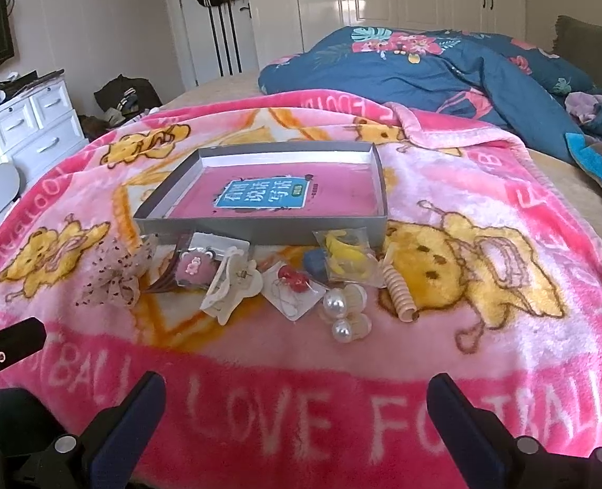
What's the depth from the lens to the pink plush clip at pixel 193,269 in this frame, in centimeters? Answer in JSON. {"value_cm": 29.0}
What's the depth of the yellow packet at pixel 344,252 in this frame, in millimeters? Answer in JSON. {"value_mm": 282}
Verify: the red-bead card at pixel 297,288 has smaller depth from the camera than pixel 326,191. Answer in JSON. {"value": true}
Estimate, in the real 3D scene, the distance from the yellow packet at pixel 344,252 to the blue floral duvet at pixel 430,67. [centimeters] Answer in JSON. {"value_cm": 58.8}
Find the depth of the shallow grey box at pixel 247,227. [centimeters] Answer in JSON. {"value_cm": 35.1}
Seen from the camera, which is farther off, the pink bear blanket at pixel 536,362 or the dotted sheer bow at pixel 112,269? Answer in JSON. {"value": "dotted sheer bow"}
